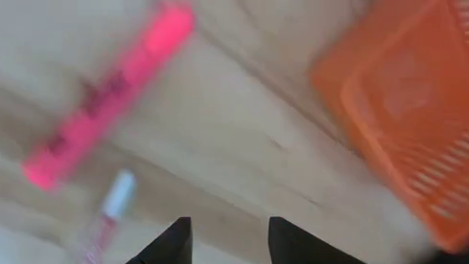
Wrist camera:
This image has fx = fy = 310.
Operator: distance left right from fingers to the pink marker at 109,91, in centimetres?
Robot: left: 5.7cm
Operator: how far is the pink marker at 109,91 in front of gripper along the direction its pointing
(in centimetres)
Robot: 6.4cm
